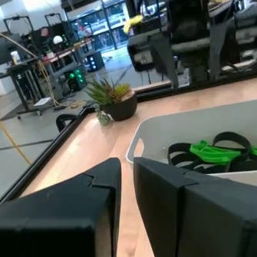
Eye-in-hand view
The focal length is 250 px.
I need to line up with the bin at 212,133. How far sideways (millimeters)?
right by 161 millimeters
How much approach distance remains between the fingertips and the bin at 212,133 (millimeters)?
approximately 260 millimeters
